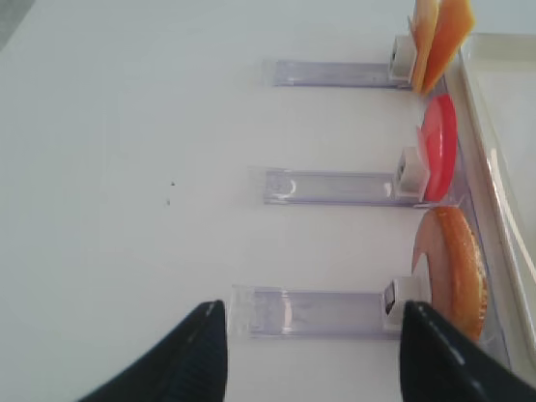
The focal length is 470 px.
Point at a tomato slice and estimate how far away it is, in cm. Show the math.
Pixel: (438, 129)
Endpoints: (437, 97), (442, 198)
Size in pixels = sqrt((442 - 437)^2 + (198 - 97)^2) = 101 px
Actual size ≈ 7.4 cm
Distance from the camera = focal length * actual size / size in pixels = 470 * 7.4 / 101 = 34.4 cm
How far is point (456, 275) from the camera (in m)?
0.247
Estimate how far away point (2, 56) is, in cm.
48.4
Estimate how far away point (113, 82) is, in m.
0.465
